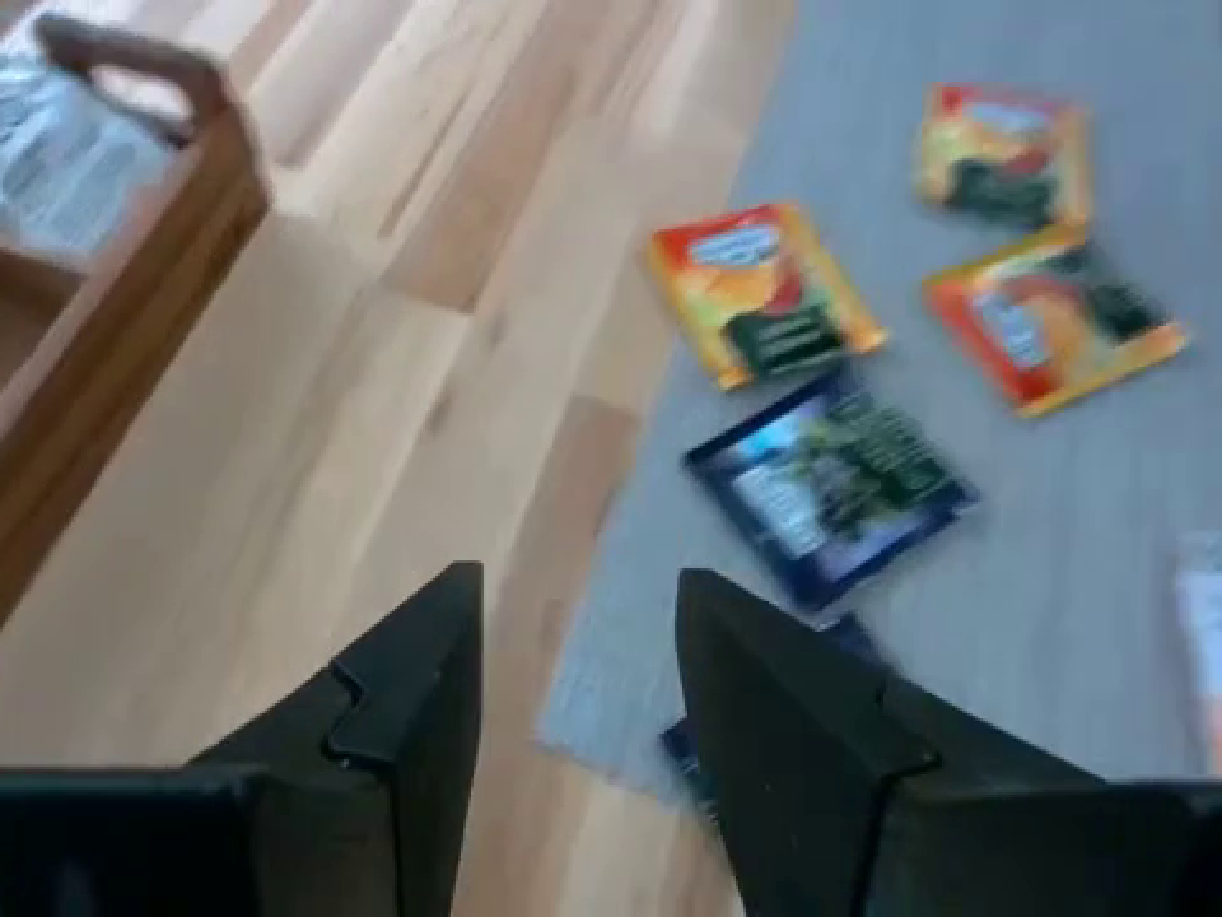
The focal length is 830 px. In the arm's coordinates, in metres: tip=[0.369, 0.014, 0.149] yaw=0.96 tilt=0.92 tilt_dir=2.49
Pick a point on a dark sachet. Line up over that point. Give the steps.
Dark sachet: at (828, 480)
Where the gripper would land: (529, 810)
Error right in the image: about 0.099 m
Error up in the image: about 0.102 m
Image right, in the arm's axes = (cos(yaw), sin(yaw)) = (cos(0.96), sin(0.96)) = (0.574, 0.819)
Image up, in the arm's axes = (-sin(yaw), cos(yaw)) = (-0.819, 0.574)
Move = error right * image right + error up * image up = 0.099 * (0.574, 0.819) + 0.102 * (-0.819, 0.574) = (-0.027, 0.140) m
Target = tip + move = (0.369, 0.014) + (-0.027, 0.140) = (0.342, 0.154) m
Distance to move = sqrt((-0.027)^2 + 0.140^2) = 0.143 m
Lined up before the move (within 0.02 m)? 0.143 >= 0.02, so no
